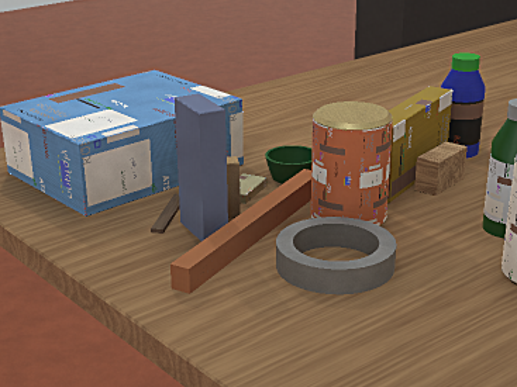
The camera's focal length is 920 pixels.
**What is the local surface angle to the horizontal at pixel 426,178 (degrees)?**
90°.

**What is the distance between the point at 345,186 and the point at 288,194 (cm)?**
7 cm.

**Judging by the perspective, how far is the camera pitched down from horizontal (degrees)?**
23°.

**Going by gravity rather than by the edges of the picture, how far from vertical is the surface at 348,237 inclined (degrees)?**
0°.

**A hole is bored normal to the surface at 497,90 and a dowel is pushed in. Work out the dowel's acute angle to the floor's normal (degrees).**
0°.

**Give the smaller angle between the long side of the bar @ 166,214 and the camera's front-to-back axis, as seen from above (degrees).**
11°.

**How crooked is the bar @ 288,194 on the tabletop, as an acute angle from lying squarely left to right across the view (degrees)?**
60°.

